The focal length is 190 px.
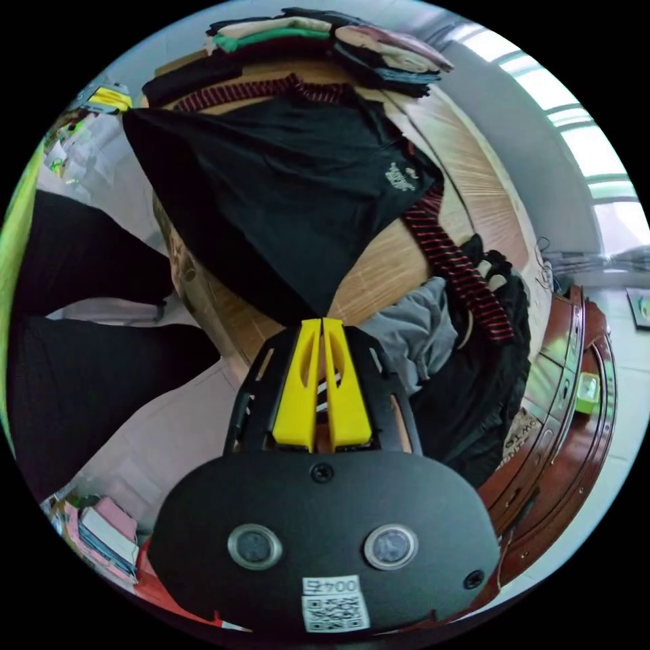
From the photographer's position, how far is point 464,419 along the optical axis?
1.067 feet

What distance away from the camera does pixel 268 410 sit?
0.067 metres

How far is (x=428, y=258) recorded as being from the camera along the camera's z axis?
352 mm

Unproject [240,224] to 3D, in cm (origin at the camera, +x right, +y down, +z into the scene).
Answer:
(-12.6, -15.3, 23.6)

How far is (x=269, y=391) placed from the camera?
0.074 meters

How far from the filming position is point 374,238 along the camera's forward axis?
314 millimetres

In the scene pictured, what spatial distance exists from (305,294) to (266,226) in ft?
0.394

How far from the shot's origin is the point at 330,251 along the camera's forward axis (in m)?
0.287

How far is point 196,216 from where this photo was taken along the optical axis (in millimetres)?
220

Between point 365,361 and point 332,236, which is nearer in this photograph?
point 365,361

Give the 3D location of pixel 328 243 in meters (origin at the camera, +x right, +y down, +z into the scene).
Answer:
(0.002, -0.137, 0.284)

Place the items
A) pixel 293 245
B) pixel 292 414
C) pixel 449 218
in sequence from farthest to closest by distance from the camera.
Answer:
pixel 449 218
pixel 293 245
pixel 292 414

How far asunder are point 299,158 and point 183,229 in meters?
0.230

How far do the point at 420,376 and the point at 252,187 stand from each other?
16.60 inches

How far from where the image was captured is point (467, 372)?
0.308m

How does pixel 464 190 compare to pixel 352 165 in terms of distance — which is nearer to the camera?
pixel 352 165

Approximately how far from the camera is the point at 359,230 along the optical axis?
11.75 inches

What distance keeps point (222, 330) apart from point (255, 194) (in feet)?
0.717

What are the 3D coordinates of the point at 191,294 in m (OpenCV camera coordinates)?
(-0.221, -0.056, 0.261)

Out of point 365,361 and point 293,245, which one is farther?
point 293,245

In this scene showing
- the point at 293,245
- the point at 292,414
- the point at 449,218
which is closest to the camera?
the point at 292,414

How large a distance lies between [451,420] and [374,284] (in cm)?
31.6

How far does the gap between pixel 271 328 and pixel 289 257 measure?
4.20 inches
